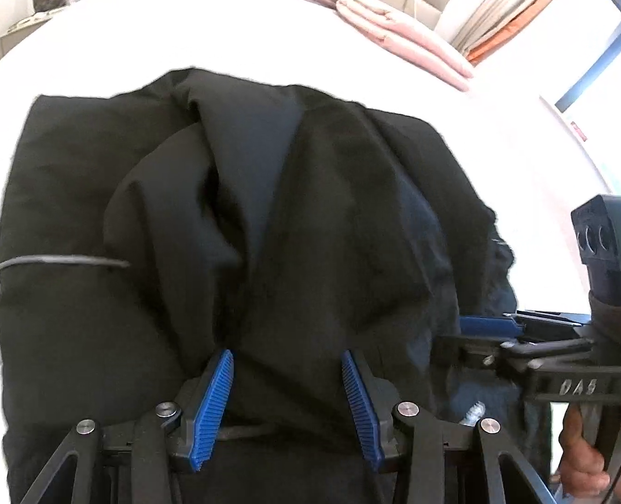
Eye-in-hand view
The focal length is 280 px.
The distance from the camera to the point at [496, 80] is 143.4 cm.
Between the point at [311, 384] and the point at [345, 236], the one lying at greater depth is the point at [345, 236].
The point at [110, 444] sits 5.2 cm from the camera.
